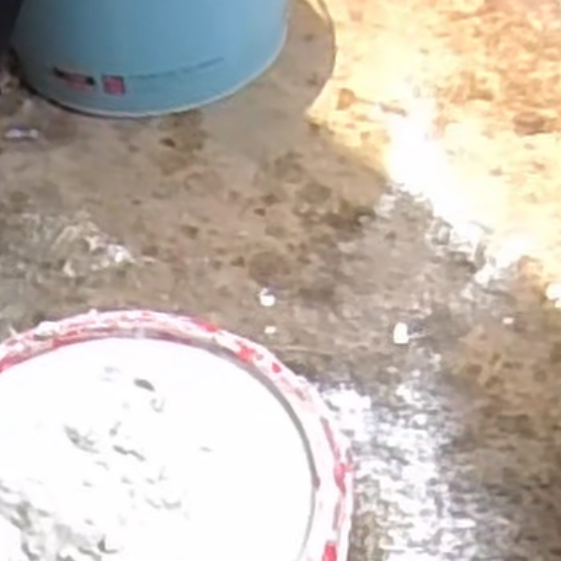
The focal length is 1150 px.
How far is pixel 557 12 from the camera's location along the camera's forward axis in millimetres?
1138

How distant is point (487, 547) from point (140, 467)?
0.231 meters

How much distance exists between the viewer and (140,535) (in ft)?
2.283

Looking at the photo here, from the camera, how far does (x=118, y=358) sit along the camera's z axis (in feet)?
2.692

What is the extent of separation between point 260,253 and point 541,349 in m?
0.226

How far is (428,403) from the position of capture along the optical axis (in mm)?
817

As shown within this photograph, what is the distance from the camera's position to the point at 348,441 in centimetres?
78.8

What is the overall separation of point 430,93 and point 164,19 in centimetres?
24.5

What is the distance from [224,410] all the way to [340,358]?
101mm

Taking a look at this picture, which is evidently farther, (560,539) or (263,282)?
(263,282)

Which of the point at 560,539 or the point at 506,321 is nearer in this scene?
the point at 560,539

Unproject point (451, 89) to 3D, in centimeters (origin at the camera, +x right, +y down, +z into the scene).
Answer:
(15.0, -16.8, 105.8)

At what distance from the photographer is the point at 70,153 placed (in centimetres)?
101.2

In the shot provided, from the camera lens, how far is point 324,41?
1106 millimetres

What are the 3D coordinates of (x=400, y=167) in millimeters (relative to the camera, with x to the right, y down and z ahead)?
(99, -93, 985)

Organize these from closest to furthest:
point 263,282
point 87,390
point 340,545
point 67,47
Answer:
1. point 340,545
2. point 87,390
3. point 263,282
4. point 67,47

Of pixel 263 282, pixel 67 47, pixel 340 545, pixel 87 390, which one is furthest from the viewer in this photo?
pixel 67 47

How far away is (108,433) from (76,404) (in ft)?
0.111

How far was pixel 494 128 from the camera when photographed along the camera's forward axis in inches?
40.30

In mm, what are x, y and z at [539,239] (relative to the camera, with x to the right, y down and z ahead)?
(202, -31, 930)

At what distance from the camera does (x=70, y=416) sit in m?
0.780

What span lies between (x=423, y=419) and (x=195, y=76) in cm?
39.5
